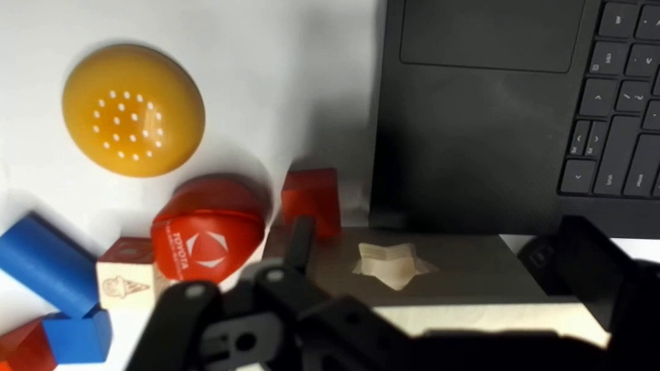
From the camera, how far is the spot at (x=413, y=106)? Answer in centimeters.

23.6 cm

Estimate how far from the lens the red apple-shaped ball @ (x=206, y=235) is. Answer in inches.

8.7 in

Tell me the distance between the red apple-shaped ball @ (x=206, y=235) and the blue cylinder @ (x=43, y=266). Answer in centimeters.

10.1 cm

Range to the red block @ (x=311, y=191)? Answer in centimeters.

23.0 cm

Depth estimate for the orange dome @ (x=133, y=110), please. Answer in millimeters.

226 mm

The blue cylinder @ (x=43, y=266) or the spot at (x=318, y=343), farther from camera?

The blue cylinder @ (x=43, y=266)

